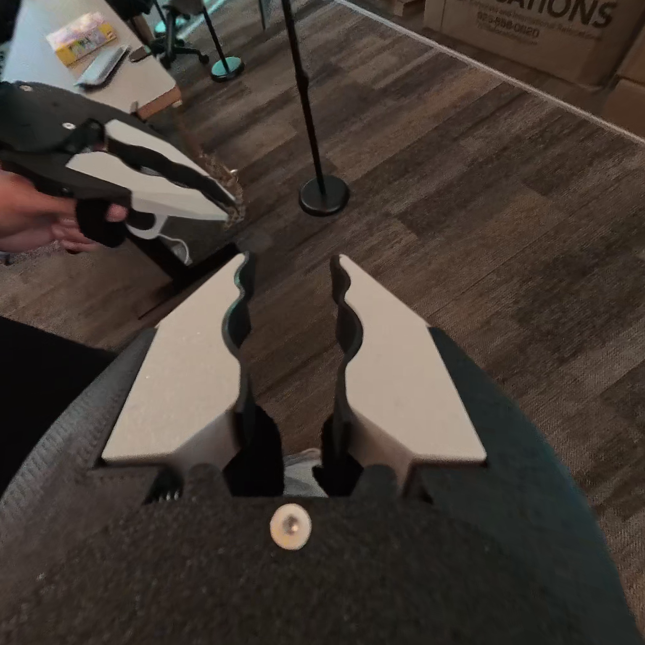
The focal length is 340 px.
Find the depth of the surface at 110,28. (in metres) It's roughly 0.969m from the lens.
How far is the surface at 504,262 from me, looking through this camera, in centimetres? It's about 137.2cm away.
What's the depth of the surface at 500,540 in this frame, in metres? Roughly 0.057m.
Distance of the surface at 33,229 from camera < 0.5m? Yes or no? yes
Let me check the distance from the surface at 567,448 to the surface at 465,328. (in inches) Approximately 17.8in.
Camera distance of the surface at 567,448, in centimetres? Roughly 112.3cm from the viewpoint.
